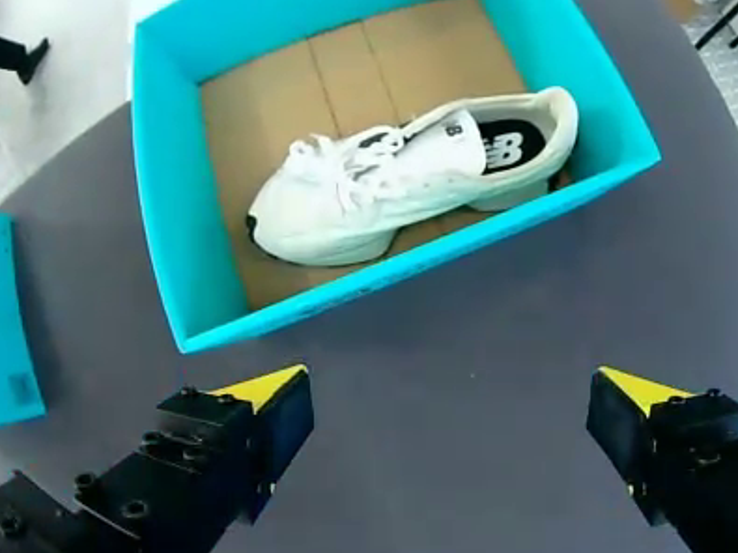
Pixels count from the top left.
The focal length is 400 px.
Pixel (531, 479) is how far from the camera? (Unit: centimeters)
35.0 centimeters
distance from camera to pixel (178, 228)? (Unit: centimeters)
28.7 centimeters
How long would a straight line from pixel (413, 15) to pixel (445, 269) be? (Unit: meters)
0.295 meters
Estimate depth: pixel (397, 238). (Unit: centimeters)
37.6 centimeters
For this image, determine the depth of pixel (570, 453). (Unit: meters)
0.347 meters
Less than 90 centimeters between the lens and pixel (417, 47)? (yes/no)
yes
